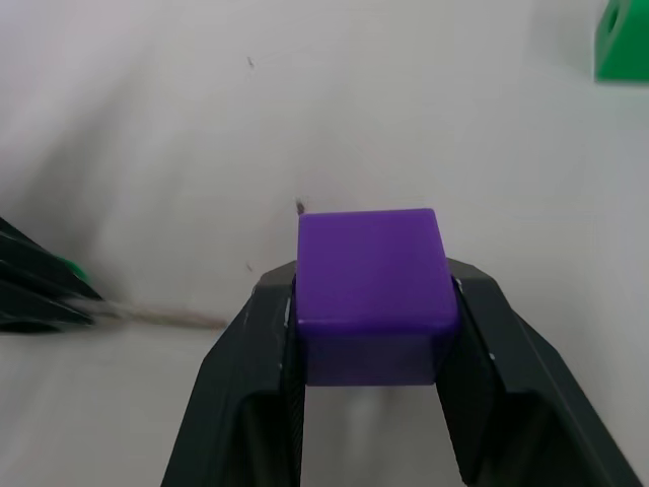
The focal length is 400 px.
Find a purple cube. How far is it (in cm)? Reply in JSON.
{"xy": [374, 272], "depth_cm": 7.4}
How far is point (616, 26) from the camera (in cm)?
14.4
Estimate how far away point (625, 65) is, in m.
0.149
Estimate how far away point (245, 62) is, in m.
0.196
